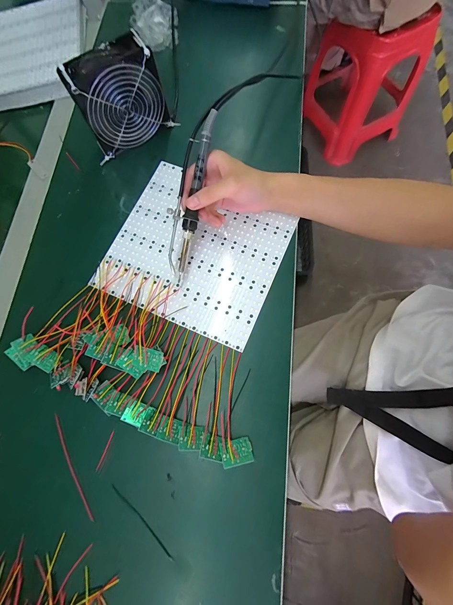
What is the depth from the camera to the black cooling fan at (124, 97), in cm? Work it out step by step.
Edges: (96, 47), (144, 144)
Actual span across the line of sight ≈ 15.7 cm
Span in the image = √((144 − 96)² + (144 − 47)²) = 108 px
Focal length ≈ 280 px
Distance = focal length × actual span ÷ span in the image = 280 × 15.7 ÷ 108 = 40.7 cm
